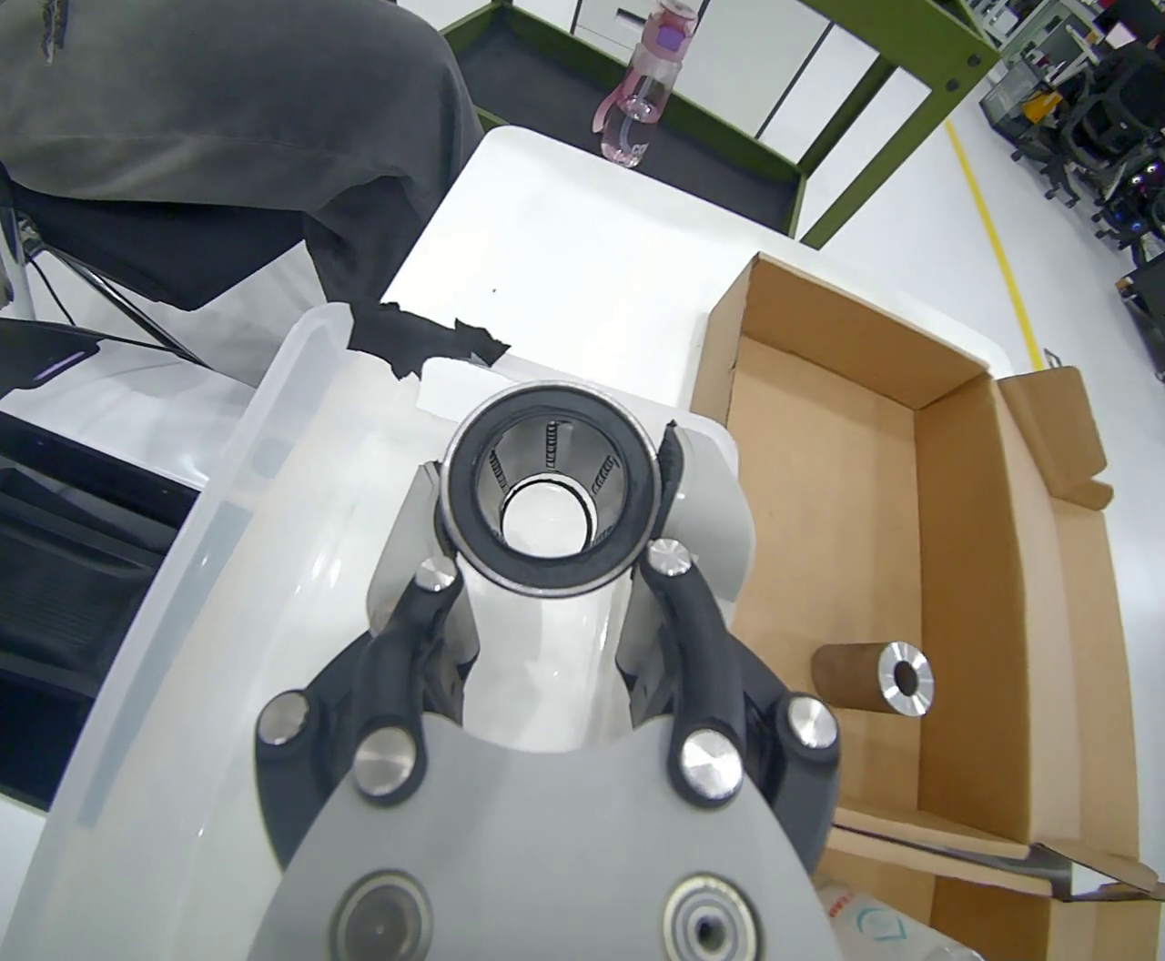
Operator: The small steel cylinder at [892, 679] less wide than 6 cm?
Robot: Yes
Operator: Estimate how far the small steel cylinder at [892, 679] lies from the pink bottle at [641, 98] in the physical scene.
Robot: ~79.5 cm
